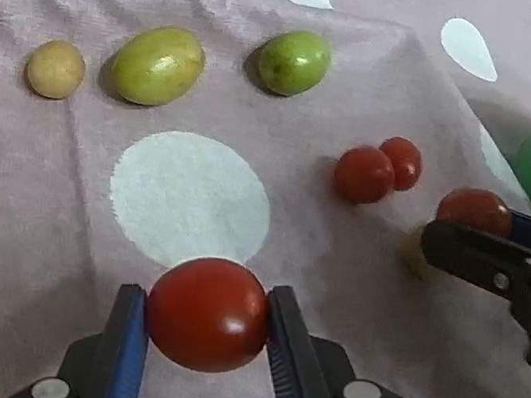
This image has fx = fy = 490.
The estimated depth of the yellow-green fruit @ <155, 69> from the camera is 209 mm.
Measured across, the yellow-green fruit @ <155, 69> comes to 44 mm.
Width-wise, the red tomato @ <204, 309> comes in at 29 mm.
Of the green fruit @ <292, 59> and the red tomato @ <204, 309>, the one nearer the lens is the red tomato.
